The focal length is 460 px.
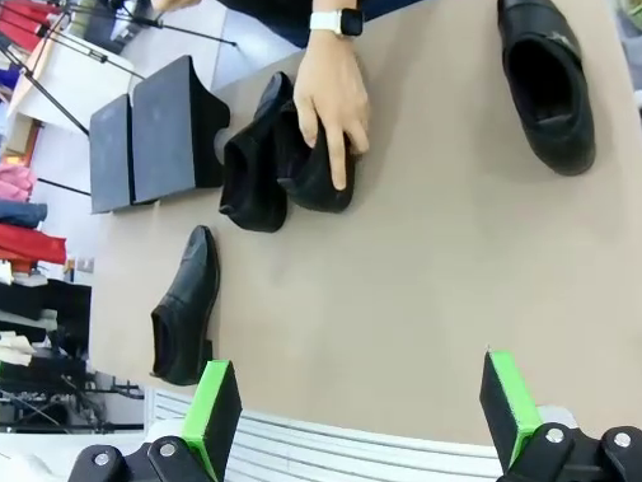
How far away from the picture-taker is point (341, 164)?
0.568m

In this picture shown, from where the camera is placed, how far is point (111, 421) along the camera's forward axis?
2725 mm

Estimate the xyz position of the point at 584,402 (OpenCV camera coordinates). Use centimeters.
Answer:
(26.0, 16.3, 39.0)

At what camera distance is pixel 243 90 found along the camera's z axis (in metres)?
0.829

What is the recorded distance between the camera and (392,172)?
23.32 inches

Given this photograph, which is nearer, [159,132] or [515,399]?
[515,399]

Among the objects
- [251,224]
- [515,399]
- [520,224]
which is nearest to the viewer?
[515,399]

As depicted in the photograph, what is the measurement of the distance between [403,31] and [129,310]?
79.0cm

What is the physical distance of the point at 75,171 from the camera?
13.417ft

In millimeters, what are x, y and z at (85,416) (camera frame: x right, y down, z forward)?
(-1774, 1301, 2984)

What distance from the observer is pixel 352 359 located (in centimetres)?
57.9

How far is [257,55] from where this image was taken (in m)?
2.363

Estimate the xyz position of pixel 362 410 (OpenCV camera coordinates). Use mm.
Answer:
(50, 212, 554)

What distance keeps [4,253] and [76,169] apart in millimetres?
2651

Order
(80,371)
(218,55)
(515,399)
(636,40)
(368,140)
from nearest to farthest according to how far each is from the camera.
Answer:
(515,399)
(368,140)
(636,40)
(218,55)
(80,371)

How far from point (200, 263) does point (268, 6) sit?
45.0cm

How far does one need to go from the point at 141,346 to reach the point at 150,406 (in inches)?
11.47

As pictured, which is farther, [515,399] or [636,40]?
[636,40]

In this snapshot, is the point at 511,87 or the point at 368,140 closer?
the point at 511,87

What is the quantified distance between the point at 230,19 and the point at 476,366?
9.083 feet

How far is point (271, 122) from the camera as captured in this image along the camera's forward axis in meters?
0.677

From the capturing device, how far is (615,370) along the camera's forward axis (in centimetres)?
37.7

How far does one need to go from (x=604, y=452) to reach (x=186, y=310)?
69.3 cm
